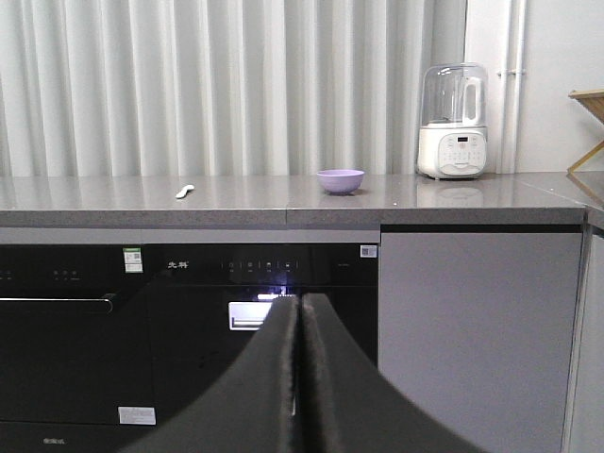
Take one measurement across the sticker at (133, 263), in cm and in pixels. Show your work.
Actual span ≈ 6.6 cm
Opposite edges: (133, 247), (133, 273)
Span in pixels = 273 - 247 = 26 px
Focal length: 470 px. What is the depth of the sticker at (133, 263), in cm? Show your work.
Depth = focal length · actual span / span in pixels = 470 · 6.6 / 26 = 119.3 cm
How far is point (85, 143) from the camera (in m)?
1.805
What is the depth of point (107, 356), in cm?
123.7
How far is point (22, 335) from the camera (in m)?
1.236
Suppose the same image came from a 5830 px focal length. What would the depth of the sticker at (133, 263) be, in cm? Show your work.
Depth = focal length · actual span / span in pixels = 5830 · 6.6 / 26 = 1479.9 cm
